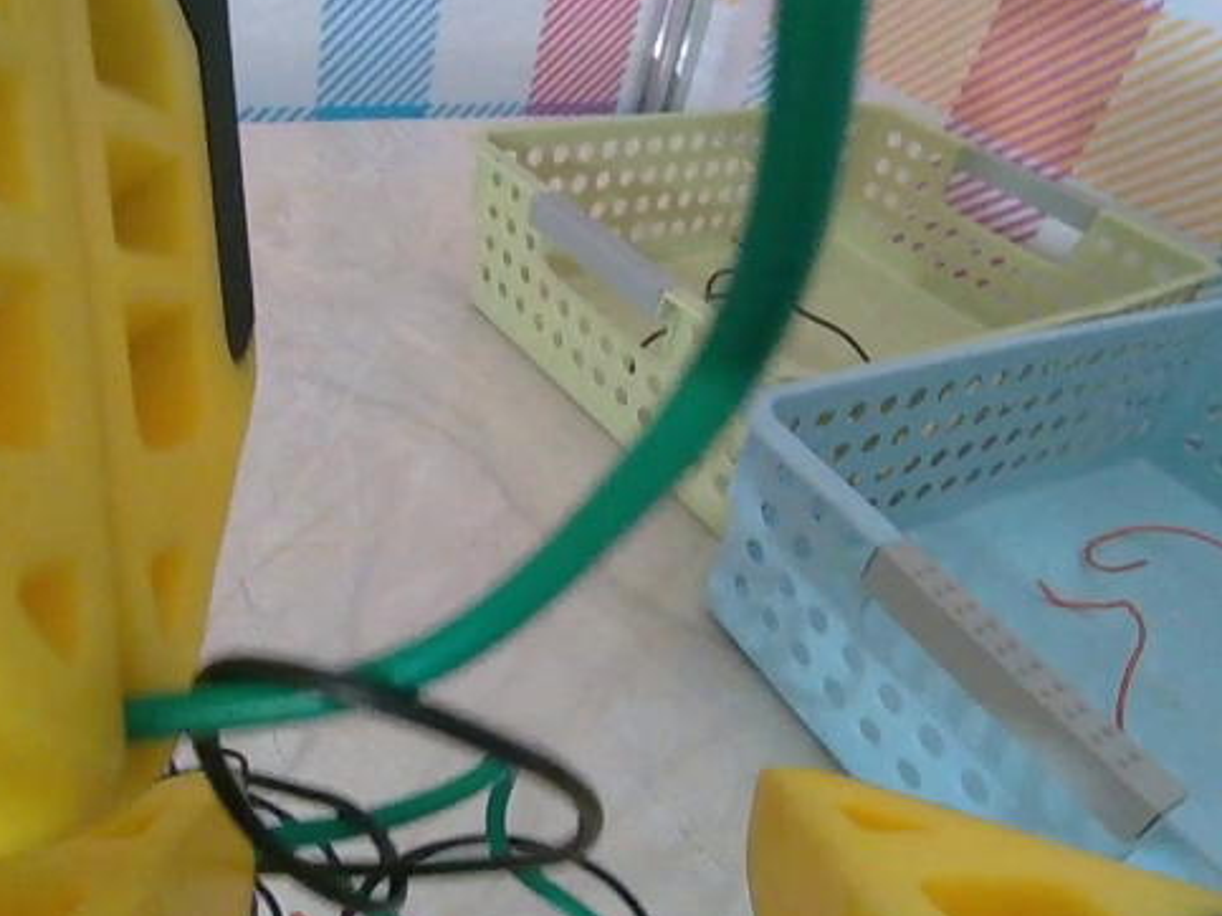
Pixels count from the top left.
Operator: If you stood behind the camera looking the way it points, which hand would be on the side of the grey handle strip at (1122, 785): right or left?
[1] left
[2] right
Robot: [2]
Operator: Panning which way, left or right, would bring the grey handle strip through the centre of the view before it exits?
[1] right
[2] left
Robot: [1]
